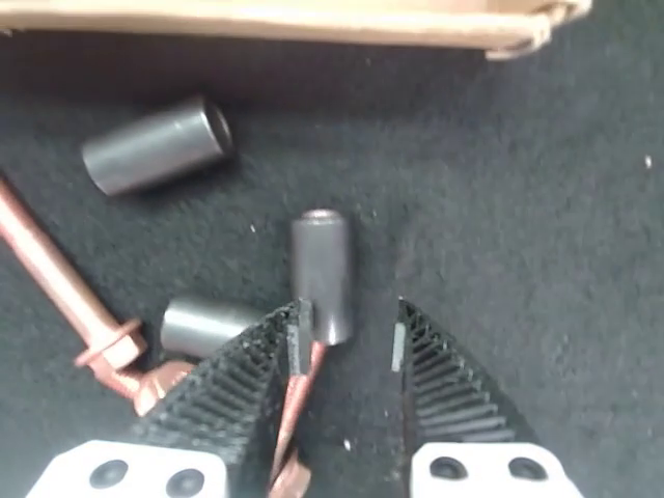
Could you figure out which of pixel 92,471 and pixel 500,367 is farther away? -> pixel 500,367
Please give distance of the bolt near 299,398 from the upright-lying sleeve near 320,272. (in m) -> ~0.041m
I want to know how far pixel 92,471 is from pixel 104,344. (in m) -> ~0.075m
Pixel 353,248 is how far from the camera? (in m) -> ~0.138m
pixel 313,264 further than 0.1m from cam
Yes or no? -> yes
Could you tell me how far apart pixel 549,362 and pixel 284,263 really are? (in m) -> ~0.086m
So how far away from us is the bolt near 299,398 in this picture? (in m) -> ~0.141m
I'd like the distance from the camera to the upright-lying sleeve near 320,272. (in m) -> ~0.128m
